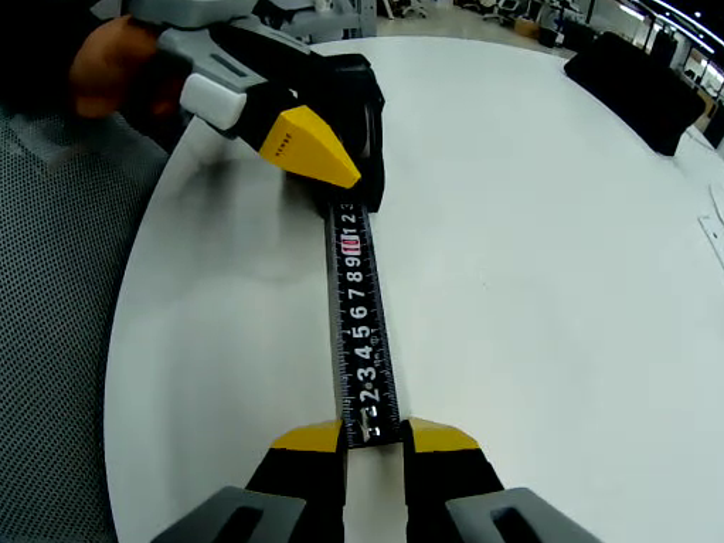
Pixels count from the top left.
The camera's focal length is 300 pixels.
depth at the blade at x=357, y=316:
14 centimetres
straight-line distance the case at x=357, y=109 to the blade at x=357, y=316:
10 centimetres
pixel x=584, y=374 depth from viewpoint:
12 centimetres
